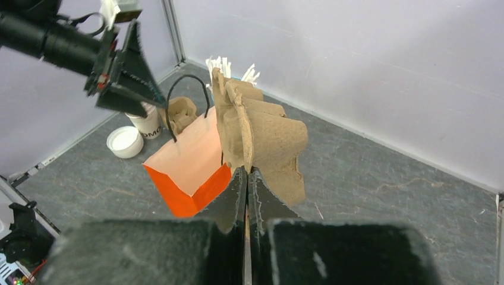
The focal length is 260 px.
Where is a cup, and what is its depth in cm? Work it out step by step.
Pixel: (147, 124)
Edges: (137, 128), (157, 112)
Span in pixels = sqrt((157 - 137)**2 + (128 - 112)**2) = 26 px
Physical span ~ 7.5 cm
Depth = focal length * physical span / span in pixels = 260 * 7.5 / 26 = 75.0 cm
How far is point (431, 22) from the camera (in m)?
0.55
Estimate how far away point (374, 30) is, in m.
0.62
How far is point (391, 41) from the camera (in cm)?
61.2
